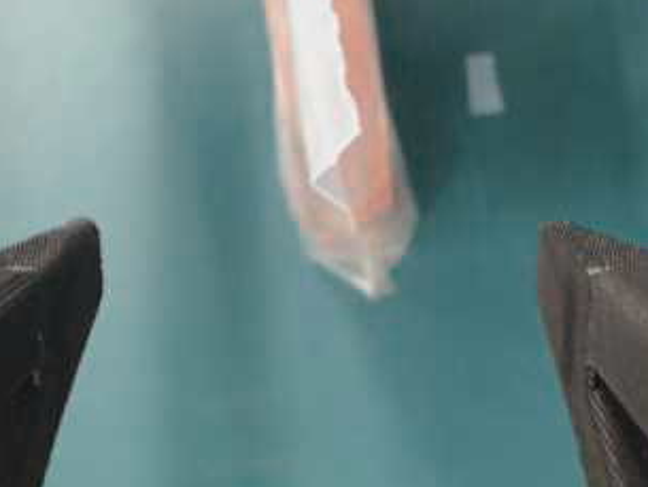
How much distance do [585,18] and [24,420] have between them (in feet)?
0.983

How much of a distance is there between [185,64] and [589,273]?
288 mm

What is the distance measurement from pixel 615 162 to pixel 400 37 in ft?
0.236

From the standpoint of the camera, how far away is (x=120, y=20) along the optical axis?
1.348 feet

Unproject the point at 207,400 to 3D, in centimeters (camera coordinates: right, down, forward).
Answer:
(-3.2, 4.3, 37.9)

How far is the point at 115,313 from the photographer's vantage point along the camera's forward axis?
38.7cm

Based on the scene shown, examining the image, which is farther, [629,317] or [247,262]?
[247,262]

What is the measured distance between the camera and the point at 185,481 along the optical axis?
1.225ft

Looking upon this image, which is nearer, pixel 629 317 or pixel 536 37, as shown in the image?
pixel 629 317

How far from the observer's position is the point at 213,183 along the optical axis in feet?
1.297

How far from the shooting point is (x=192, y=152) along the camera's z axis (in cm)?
39.8

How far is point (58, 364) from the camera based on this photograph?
14.2cm

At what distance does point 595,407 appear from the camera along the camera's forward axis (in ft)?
0.439

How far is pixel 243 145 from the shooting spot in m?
0.398

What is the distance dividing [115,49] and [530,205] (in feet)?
0.426

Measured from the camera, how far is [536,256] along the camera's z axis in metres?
0.384

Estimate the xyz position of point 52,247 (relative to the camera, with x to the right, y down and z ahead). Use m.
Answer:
(-0.028, 0.000, 0.140)

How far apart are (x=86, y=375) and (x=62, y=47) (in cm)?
9.9

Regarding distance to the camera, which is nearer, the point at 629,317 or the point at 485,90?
the point at 629,317

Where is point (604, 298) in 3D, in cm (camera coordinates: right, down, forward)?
(2.6, 0.5, 12.6)
